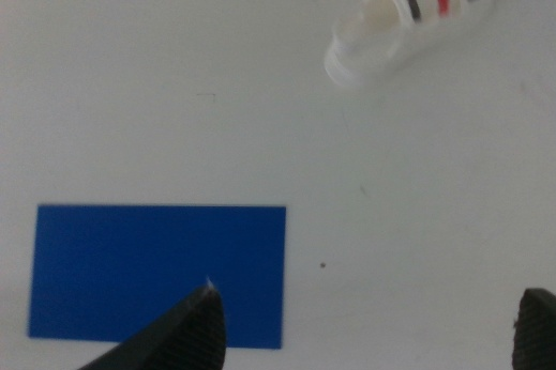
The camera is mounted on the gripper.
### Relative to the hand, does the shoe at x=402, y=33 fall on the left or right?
Right.

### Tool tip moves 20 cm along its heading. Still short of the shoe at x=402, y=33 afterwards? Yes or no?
Yes.

